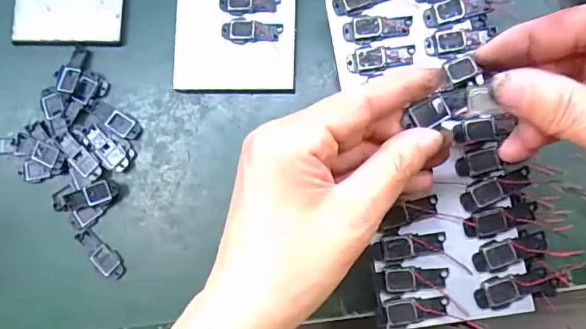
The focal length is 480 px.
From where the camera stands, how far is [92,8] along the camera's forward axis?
33.1cm

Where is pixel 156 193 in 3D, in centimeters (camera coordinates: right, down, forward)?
(-9.1, 2.0, 31.9)

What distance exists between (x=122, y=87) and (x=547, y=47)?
0.26 m

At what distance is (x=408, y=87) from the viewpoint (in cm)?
21.1

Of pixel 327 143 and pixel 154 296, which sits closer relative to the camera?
pixel 327 143

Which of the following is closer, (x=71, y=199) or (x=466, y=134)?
(x=466, y=134)

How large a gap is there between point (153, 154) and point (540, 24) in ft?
0.78

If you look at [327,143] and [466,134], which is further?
[466,134]

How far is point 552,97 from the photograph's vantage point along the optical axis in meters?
0.19

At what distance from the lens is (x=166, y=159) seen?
323mm

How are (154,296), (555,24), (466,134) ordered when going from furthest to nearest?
(154,296)
(466,134)
(555,24)

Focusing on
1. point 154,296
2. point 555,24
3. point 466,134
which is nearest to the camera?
point 555,24

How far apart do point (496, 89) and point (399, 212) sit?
99 millimetres

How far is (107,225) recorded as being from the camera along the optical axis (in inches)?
12.64

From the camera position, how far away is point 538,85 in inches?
7.45

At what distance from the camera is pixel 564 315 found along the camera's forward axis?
0.38m

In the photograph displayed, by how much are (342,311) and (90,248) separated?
0.17 m

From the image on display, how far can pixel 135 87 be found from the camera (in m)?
0.33

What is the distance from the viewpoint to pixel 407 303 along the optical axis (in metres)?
0.27

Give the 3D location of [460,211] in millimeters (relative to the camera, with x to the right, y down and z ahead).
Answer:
(95, 26, 270)

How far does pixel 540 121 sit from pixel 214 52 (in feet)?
0.67

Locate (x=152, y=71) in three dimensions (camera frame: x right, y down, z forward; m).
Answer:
(-0.097, -0.064, 0.330)

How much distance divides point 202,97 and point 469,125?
0.17 metres
